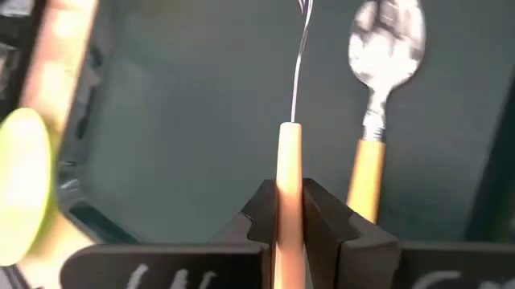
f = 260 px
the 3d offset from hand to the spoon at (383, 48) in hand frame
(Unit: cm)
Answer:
6.6 right, then 5.6 up, then 7.2 forward
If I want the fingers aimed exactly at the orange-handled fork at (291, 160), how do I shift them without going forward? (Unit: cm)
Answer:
0.2 right, then 1.6 up
